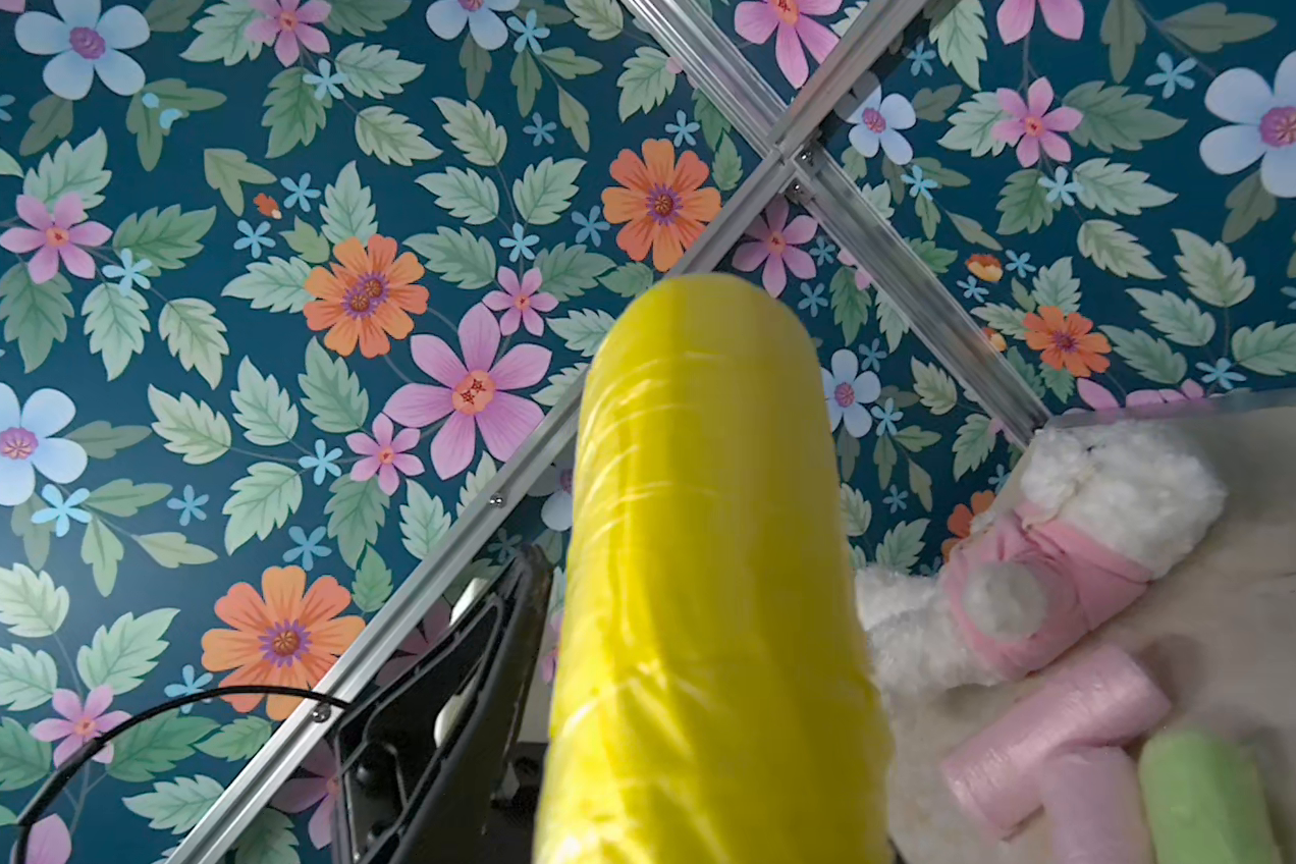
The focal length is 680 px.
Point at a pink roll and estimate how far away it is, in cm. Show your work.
Location: (1093, 703)
Edges: (961, 805), (1142, 669)
Size in pixels = sqrt((1142 - 961)**2 + (805 - 669)**2) = 226 px
True size ~ 13.4 cm
Distance = focal length * true size / size in pixels = 680 * 13.4 / 226 = 40.3 cm
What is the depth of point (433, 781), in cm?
14.6
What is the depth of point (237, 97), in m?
0.587
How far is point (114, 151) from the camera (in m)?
0.564
